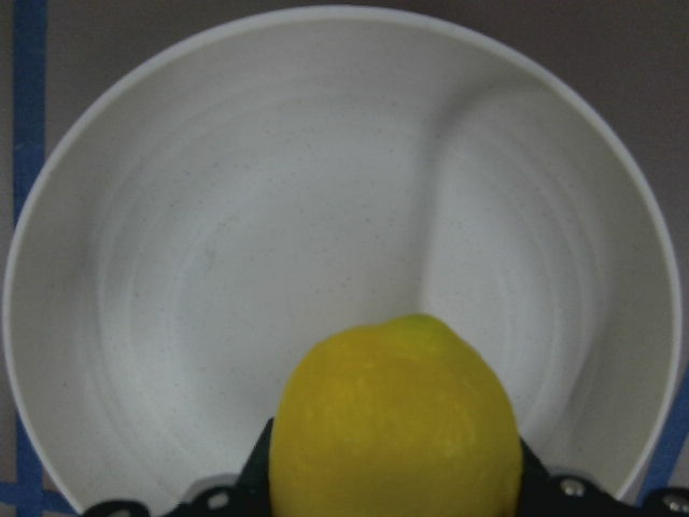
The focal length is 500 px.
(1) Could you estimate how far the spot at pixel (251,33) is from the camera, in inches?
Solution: 4.9
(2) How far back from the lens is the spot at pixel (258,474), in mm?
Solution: 120
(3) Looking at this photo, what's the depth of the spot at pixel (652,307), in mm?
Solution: 149
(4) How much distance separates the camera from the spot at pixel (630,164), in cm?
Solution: 13.3
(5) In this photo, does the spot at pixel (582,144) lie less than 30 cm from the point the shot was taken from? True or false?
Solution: True
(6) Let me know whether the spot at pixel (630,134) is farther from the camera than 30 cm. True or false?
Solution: False
